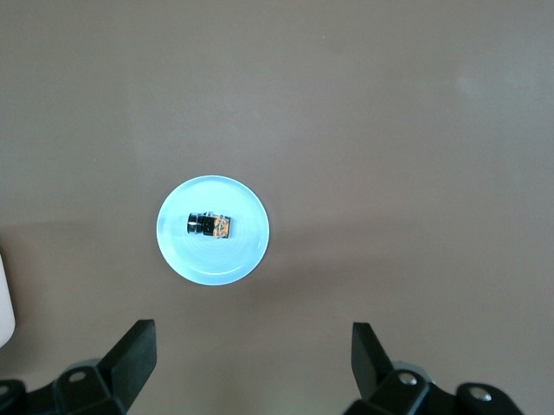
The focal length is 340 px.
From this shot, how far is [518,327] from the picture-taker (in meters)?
0.620

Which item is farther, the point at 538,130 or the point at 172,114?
the point at 538,130

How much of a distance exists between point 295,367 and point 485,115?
556 mm

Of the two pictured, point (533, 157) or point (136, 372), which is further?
point (533, 157)

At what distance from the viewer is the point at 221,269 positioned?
57.3cm

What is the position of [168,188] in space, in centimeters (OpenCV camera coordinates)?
(-18.5, -3.3, 55.8)

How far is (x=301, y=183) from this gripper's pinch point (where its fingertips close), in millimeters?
420

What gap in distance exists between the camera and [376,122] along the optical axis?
56.3 centimetres

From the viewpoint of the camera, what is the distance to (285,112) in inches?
21.80

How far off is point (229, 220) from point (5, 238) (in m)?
0.374

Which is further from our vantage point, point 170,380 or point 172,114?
point 170,380

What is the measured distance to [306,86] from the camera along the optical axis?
55.1 centimetres

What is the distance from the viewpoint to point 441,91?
56.3 centimetres

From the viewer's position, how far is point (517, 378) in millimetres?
632

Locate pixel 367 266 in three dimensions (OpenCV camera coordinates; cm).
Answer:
(15.6, 10.2, 59.1)

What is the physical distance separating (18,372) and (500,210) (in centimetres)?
89.6

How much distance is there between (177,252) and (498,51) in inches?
25.18

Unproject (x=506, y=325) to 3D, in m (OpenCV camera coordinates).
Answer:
(0.425, 0.218, 0.619)

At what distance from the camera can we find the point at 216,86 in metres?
0.543

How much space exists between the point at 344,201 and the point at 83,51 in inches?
19.21

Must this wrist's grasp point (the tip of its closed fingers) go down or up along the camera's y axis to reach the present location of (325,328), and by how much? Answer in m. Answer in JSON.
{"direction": "down", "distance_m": 0.156}

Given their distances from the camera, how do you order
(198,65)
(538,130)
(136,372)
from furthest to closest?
(538,130) → (198,65) → (136,372)

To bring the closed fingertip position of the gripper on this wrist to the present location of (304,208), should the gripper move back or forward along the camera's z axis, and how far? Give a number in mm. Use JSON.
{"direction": "forward", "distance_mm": 410}

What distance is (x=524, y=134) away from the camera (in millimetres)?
579

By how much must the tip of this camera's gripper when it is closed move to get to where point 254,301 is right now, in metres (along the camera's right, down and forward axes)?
(-0.032, 0.103, 0.424)

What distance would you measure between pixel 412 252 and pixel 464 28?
15.33 inches

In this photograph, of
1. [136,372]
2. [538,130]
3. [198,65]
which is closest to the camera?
[136,372]
